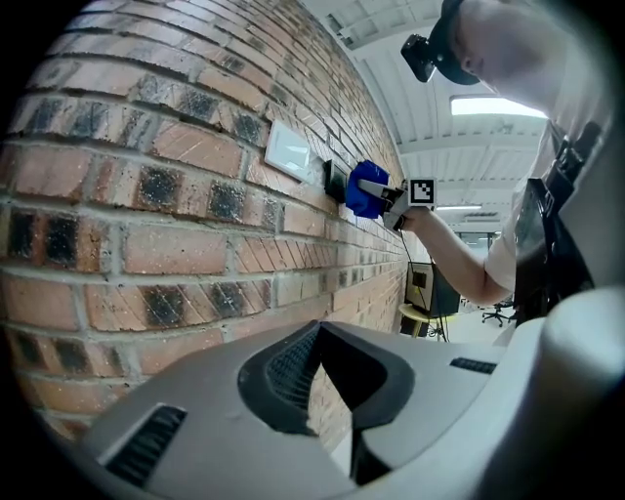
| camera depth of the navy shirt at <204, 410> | Not found. |
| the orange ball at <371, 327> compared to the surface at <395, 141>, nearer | Not in frame. |
| further back: the surface at <314, 251> or the surface at <331, 263> | The surface at <331, 263>. |
| range to the surface at <429, 284> | 1107 millimetres. |
| panel visible | True. |
